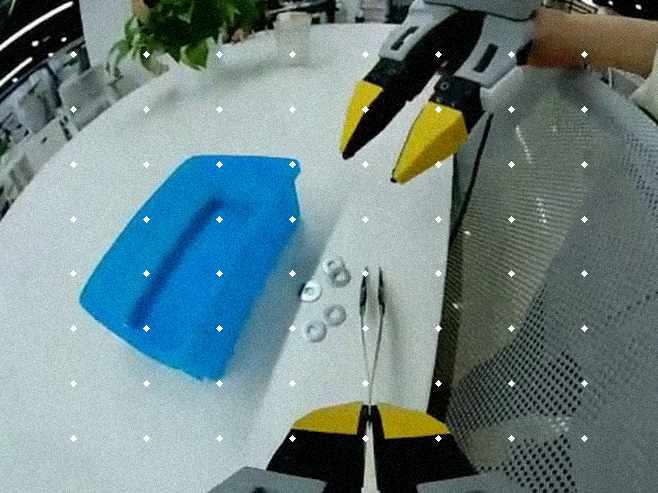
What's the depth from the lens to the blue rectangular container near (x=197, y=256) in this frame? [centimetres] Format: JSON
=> {"value_cm": 23.5}
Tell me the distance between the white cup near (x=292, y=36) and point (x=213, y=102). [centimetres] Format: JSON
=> {"value_cm": 23.3}
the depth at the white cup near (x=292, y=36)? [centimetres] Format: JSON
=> {"value_cm": 53.9}
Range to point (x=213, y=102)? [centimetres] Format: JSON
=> {"value_cm": 50.8}
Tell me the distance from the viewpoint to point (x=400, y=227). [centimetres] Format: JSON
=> {"value_cm": 23.7}
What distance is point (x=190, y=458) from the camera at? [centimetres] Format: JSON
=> {"value_cm": 13.2}
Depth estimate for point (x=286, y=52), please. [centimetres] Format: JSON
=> {"value_cm": 57.3}
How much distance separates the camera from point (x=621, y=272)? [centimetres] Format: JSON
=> {"value_cm": 10.9}
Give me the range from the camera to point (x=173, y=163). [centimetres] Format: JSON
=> {"value_cm": 35.9}
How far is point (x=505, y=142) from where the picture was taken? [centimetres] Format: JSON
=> {"value_cm": 24.1}
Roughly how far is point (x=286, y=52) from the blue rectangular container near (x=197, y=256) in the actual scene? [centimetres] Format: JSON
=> {"value_cm": 56.9}
